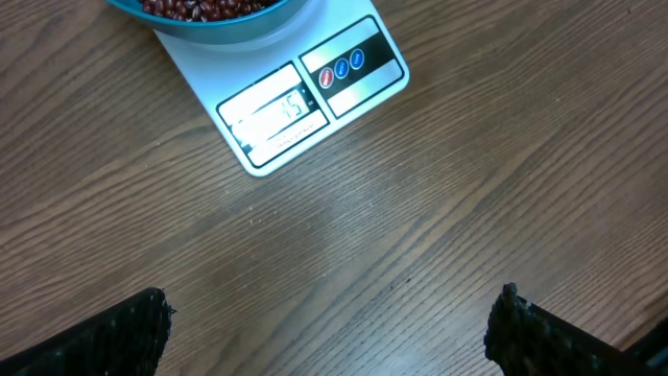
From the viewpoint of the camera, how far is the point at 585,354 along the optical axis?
62 millimetres

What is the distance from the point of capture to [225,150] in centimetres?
27.0

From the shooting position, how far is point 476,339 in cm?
29.2

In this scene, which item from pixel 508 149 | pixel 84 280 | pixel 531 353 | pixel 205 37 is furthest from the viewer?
pixel 508 149

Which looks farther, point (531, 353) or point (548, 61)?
point (548, 61)

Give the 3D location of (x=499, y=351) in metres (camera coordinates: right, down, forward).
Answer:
(0.045, 0.044, 0.091)

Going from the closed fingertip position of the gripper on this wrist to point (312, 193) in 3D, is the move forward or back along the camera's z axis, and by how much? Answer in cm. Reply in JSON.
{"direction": "forward", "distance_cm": 18.2}

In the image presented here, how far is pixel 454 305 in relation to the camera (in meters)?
0.290

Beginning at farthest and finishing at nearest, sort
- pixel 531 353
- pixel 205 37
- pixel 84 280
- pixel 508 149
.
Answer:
pixel 508 149 → pixel 84 280 → pixel 205 37 → pixel 531 353

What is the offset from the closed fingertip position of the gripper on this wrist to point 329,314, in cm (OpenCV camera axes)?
(-0.4, 6.9, 18.2)

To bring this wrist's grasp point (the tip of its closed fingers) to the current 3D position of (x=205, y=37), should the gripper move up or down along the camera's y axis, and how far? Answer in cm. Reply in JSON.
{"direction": "up", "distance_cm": 12.6}

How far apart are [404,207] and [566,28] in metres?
0.224

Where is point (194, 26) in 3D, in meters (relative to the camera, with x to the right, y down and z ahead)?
(-0.075, -0.087, 0.181)

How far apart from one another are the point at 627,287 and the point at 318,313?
11.22 inches

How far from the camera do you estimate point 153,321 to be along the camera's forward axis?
0.289 ft

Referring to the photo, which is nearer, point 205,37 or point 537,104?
point 205,37

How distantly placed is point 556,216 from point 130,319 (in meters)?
0.333

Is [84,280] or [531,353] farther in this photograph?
[84,280]

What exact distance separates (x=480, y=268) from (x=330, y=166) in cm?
15.8

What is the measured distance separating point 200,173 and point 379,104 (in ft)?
0.511

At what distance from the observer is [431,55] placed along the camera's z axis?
0.957 feet

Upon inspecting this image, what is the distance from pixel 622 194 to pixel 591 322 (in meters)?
0.120

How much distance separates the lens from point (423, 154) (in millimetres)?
289

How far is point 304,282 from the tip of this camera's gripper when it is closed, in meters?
0.187

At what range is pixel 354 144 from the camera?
28.2 centimetres

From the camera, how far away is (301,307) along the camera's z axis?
27.5 centimetres

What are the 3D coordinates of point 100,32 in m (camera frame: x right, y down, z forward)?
(-0.182, -0.122, 0.261)
